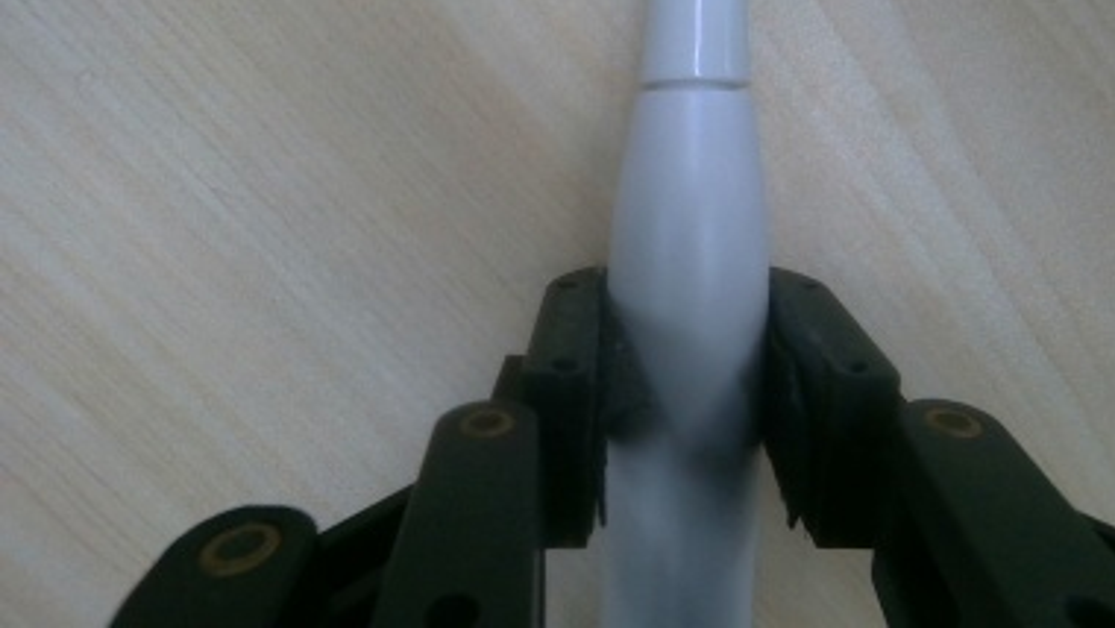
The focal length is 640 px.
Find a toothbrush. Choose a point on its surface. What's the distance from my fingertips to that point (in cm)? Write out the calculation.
Where the fingertips would meet: pixel (671, 312), depth ≈ 11.2 cm
Toothbrush: pixel (688, 247), depth ≈ 8.0 cm
Forward = object depth - fingertip depth = 8.0 - 11.2 = -3.2 cm
Right of the fingertips ≈ 0.0 cm
Down from the fingertips ≈ -1.0 cm
Total distance = √(forward² + right² + down²) = √((-3.2)² + 0.0² + (-1.0)²) = 3.4 cm
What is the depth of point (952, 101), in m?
0.109
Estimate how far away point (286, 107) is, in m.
0.108
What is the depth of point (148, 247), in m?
0.114
